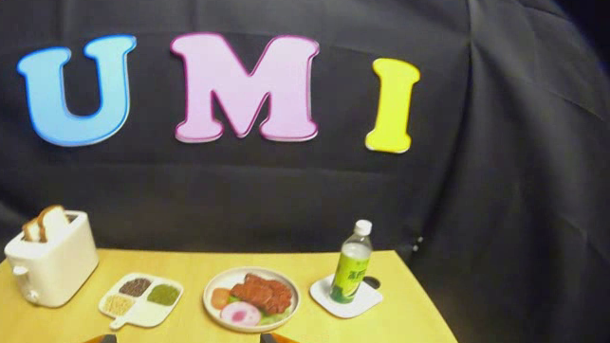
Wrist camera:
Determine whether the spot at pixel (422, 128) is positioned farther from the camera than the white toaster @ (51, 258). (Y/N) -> Y
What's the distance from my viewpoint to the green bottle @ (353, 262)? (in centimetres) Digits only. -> 57.5
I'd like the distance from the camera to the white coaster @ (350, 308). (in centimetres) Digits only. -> 60.2
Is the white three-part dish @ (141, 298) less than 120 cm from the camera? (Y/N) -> Y
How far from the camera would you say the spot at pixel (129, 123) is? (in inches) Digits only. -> 26.5
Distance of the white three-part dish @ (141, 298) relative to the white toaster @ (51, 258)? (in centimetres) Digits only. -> 22.2
